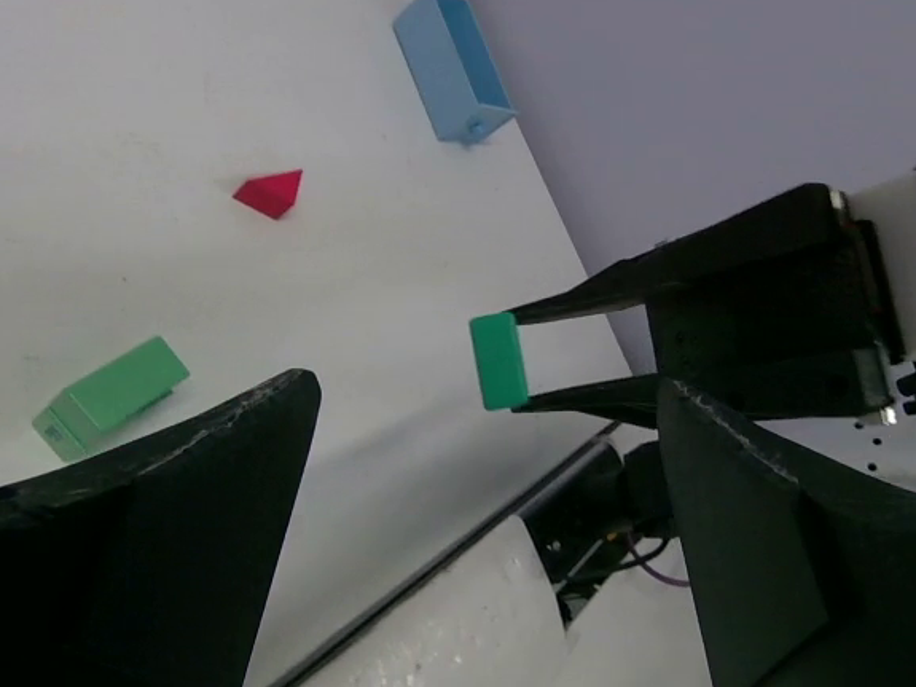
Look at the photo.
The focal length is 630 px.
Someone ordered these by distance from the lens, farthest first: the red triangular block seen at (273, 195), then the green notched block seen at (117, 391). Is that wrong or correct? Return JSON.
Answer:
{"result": "correct"}
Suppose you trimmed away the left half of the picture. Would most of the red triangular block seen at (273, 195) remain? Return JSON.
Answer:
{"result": "no"}
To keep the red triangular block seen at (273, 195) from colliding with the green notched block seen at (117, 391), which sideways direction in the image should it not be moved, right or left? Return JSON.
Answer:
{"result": "left"}
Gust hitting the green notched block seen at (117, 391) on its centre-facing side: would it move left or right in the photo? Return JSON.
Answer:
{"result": "left"}
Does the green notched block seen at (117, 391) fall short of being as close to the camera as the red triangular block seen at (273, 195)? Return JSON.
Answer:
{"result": "no"}
